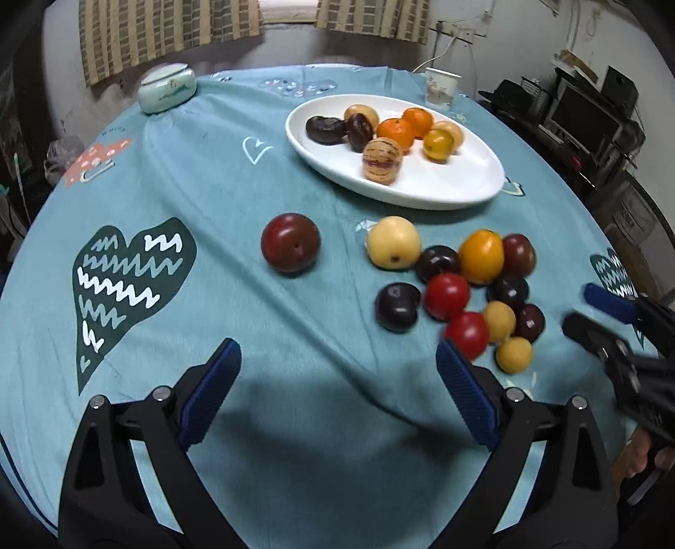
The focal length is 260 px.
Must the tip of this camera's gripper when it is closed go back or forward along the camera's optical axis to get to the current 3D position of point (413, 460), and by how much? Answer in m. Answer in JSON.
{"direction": "back", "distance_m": 0.020}

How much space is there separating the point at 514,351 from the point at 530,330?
2.7 cm

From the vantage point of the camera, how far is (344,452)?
0.113 meters

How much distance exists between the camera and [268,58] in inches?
32.01

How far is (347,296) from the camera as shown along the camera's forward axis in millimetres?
172

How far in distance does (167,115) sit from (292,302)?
467 mm

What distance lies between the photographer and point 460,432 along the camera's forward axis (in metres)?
0.119

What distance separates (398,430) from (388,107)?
1.299 ft

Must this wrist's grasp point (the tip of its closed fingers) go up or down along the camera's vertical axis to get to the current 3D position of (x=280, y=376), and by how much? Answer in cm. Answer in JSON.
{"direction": "down", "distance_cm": 2.7}

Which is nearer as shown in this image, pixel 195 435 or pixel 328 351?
pixel 195 435

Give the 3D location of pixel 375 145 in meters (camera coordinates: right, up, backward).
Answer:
(0.033, 0.107, -0.209)

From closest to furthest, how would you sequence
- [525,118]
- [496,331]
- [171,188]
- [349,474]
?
[349,474]
[496,331]
[171,188]
[525,118]

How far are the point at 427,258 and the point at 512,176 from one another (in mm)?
258

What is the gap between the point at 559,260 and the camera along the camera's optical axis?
8.26 inches

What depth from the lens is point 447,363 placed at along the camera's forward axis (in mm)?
101

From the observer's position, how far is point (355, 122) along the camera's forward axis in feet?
0.806

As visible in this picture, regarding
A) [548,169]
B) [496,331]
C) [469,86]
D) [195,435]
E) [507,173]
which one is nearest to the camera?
[195,435]

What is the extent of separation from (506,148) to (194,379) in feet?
1.623

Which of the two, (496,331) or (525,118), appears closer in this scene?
(496,331)

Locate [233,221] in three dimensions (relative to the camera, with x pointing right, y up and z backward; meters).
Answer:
(-0.087, 0.039, -0.202)

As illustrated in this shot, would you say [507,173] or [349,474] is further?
[507,173]

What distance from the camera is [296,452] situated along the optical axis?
4.36 inches

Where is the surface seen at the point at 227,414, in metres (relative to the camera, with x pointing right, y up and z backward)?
(-0.061, -0.081, -0.119)

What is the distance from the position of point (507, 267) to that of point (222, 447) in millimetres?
232

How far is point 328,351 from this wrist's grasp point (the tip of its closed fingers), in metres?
0.022

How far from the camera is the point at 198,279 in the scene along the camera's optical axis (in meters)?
0.167

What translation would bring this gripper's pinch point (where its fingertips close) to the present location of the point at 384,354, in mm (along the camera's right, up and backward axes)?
(29, -17, -18)
